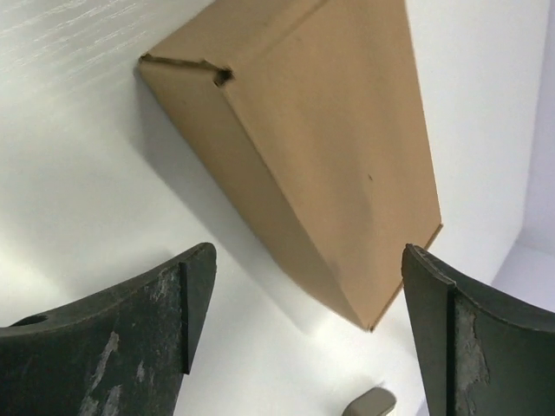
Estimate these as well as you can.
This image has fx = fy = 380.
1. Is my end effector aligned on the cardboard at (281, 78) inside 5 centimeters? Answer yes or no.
no
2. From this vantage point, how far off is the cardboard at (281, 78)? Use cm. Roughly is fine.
11 centimeters
